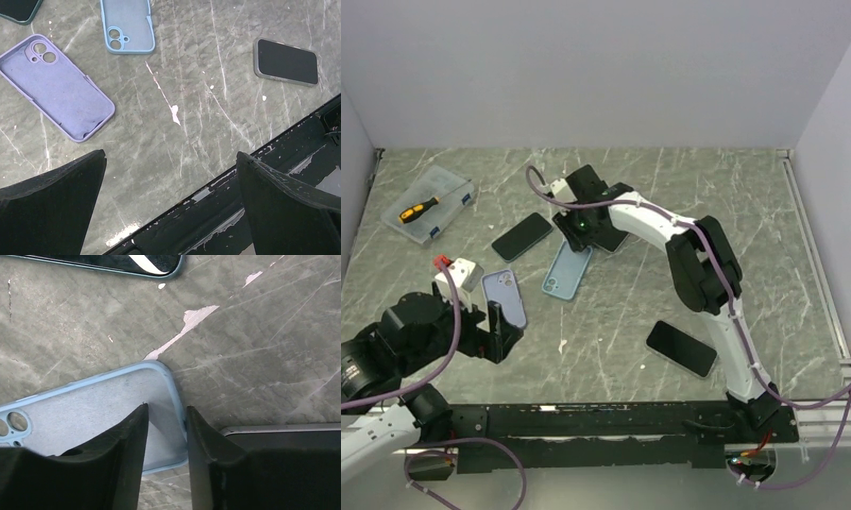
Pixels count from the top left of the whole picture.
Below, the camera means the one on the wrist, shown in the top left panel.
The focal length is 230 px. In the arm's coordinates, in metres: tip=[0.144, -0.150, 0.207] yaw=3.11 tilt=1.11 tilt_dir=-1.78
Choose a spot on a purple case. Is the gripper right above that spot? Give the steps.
Purple case: pixel (60, 90)
Going straight down, the gripper lands at: (130, 165)
Offset right in the image ~ -0.102 m
Offset up in the image ~ 0.101 m
Image right, in the arm's axes = (cos(yaw), sin(yaw)) = (cos(3.11), sin(3.11)) = (-1.000, 0.032)
Image up, in the arm's axes = (-sin(yaw), cos(yaw)) = (-0.032, -1.000)
Move = offset right * image right + offset up * image up = -0.102 * (-1.000, 0.032) + 0.101 * (-0.032, -1.000) = (0.099, -0.104) m
Goal = tip + move = (0.144, -0.150) + (0.099, -0.104) = (0.243, -0.254) m
Length of the move = sqrt(0.099**2 + (-0.104)**2) = 0.144 m
Lined up (within 0.02 m)? 0.144 >= 0.02, so no
